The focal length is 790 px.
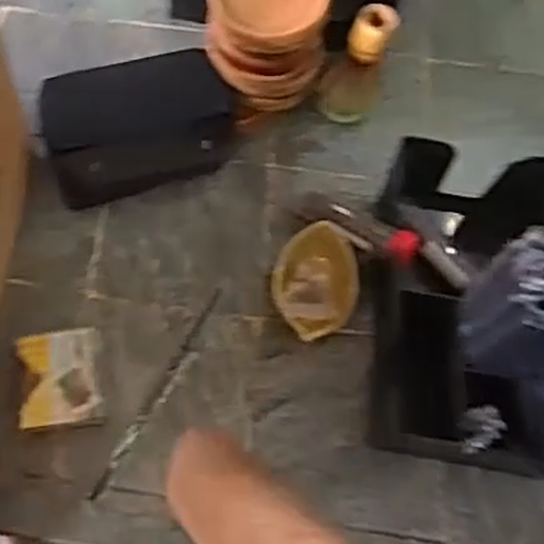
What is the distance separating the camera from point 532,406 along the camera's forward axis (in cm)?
58.2

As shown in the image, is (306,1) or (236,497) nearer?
(236,497)

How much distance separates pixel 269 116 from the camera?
761mm

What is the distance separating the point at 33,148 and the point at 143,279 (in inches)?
6.34

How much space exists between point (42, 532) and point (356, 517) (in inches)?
9.52

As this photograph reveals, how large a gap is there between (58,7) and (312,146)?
12.53 inches

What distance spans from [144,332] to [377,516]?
8.94 inches

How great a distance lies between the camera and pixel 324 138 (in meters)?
0.80

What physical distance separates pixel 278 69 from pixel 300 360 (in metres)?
0.25

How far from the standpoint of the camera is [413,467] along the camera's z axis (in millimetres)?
691

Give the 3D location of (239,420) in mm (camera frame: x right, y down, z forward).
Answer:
(-30, 119, 693)

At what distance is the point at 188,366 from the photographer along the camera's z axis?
68.3 cm

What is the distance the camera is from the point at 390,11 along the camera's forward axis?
673 mm

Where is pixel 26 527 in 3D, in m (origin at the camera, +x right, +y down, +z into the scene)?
(-0.190, 0.193, 0.631)

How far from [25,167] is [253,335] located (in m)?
0.25

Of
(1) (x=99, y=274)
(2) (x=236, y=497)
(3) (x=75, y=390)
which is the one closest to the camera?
(2) (x=236, y=497)

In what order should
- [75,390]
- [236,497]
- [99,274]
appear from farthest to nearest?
[99,274]
[75,390]
[236,497]

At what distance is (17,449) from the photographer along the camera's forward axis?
65.1cm

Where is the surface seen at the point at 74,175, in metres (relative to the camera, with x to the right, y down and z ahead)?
(-0.182, -0.087, 0.709)

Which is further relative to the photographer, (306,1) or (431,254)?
(431,254)

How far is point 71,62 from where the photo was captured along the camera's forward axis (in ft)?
2.56

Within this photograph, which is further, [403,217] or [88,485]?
[403,217]

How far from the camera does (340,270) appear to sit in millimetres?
700
